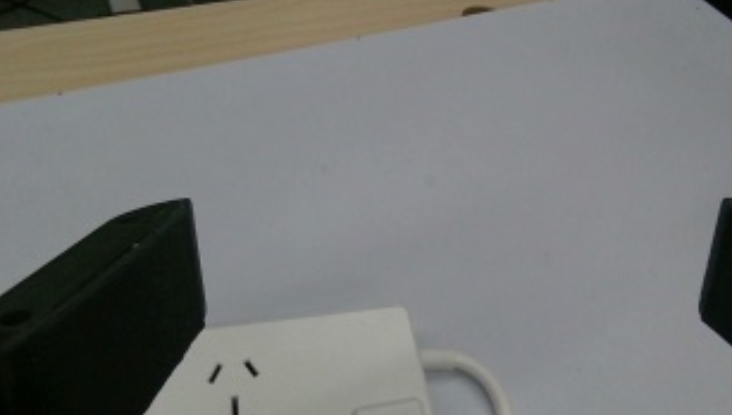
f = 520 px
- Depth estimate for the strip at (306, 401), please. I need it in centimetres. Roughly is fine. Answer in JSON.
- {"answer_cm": 20}
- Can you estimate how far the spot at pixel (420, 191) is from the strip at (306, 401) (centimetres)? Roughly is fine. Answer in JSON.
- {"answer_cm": 15}
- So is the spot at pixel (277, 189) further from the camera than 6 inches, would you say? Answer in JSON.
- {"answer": true}
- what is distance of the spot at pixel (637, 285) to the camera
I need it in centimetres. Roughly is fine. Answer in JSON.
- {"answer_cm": 29}
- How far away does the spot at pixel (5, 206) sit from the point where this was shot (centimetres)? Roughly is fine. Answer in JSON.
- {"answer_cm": 27}
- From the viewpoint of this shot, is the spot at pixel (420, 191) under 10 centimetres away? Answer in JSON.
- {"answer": false}
